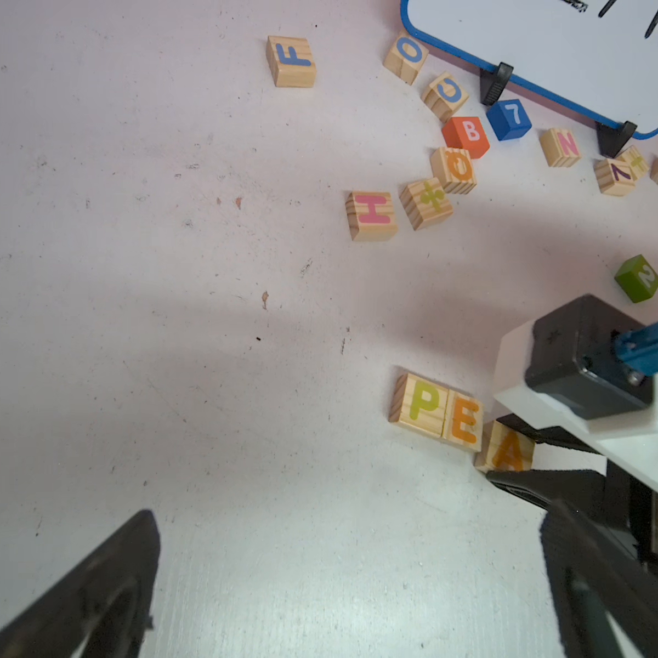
### You're looking through the wrist camera. How would you move to aim straight at the block @ (291,62)? I need it in cm.
Left by 3.0 centimetres / up by 12.5 centimetres.

### How far is the green cube @ (639,279) laterally from where the fingertips are? I need it in cm.
Right by 26.9 centimetres.

### Is the blue cube @ (507,117) positioned to the left or right of the gripper in this frame?
Right.

### Report the distance the block @ (291,62) lies ahead of the fingertips along the gripper's heading. I need it in cm.
25.1 centimetres.

